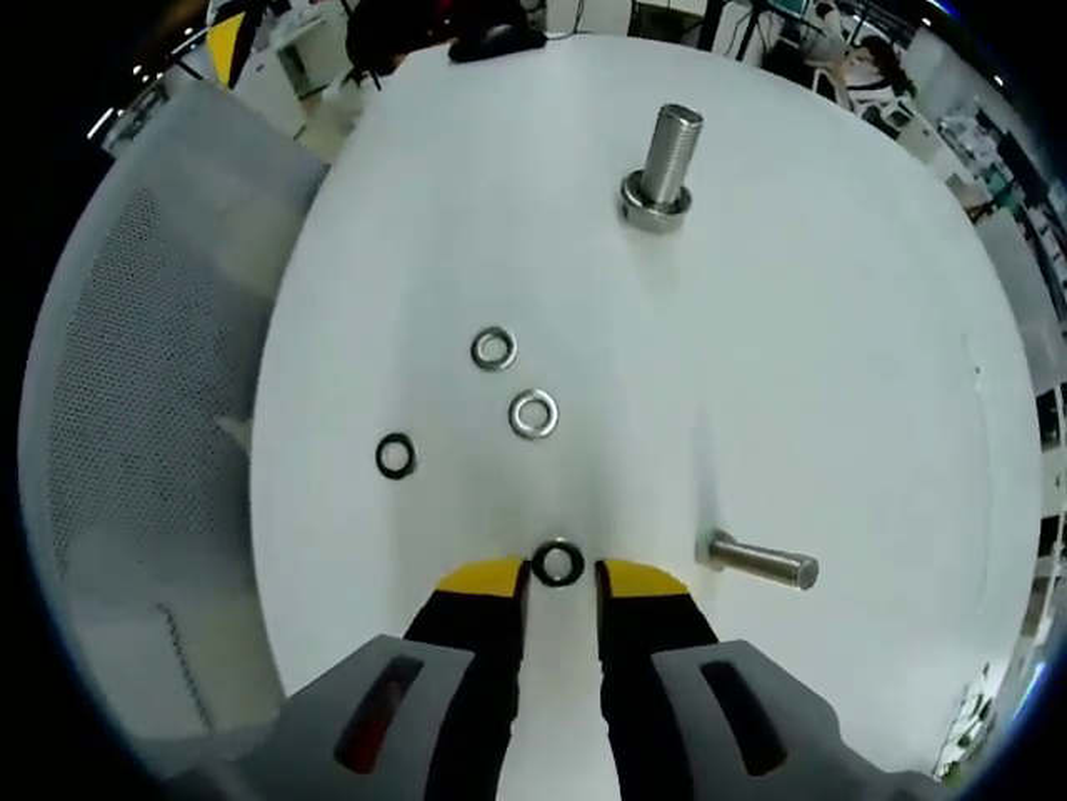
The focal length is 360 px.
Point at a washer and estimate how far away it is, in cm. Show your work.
Pixel: (536, 396)
Endpoints: (533, 389), (533, 438)
Size in pixels = 438 − 389 = 49 px
Actual size ≈ 1.9 cm
Depth = focal length × actual size / size in pixels = 360 × 1.9 / 49 = 14.0 cm
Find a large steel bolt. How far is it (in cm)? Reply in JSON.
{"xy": [657, 199], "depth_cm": 13.9}
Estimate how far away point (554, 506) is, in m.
0.127
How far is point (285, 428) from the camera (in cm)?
13.5
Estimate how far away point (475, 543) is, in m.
0.124
